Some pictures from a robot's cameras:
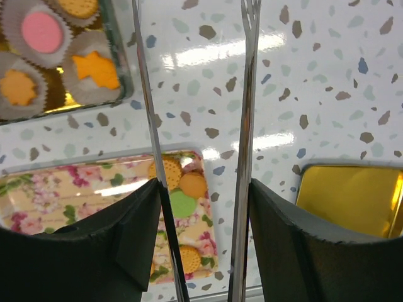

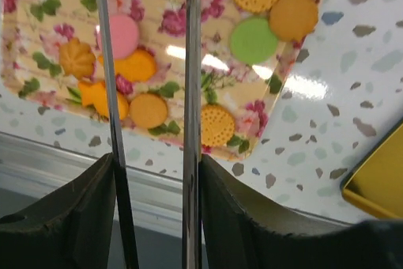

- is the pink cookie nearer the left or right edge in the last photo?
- Left
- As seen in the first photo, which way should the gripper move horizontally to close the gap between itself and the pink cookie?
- Left
